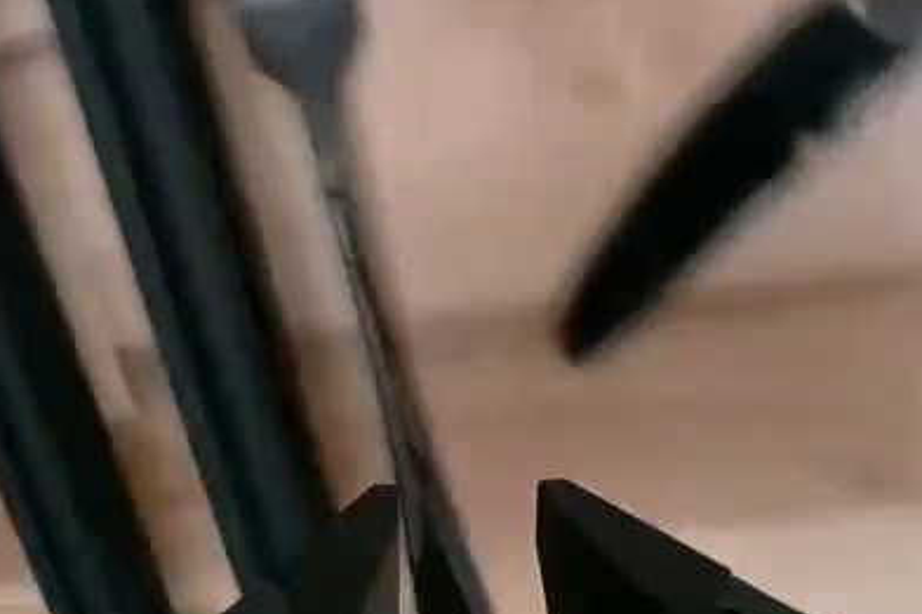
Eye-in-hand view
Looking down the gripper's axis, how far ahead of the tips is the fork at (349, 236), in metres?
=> Around 0.064 m forward.
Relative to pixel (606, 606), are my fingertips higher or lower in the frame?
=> In the frame, the fingertips appear higher than pixel (606, 606).
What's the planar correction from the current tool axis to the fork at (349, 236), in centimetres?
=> Go 2.1 cm left and 3.0 cm up.
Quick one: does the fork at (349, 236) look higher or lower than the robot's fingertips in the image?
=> The fork at (349, 236) is higher in the image.
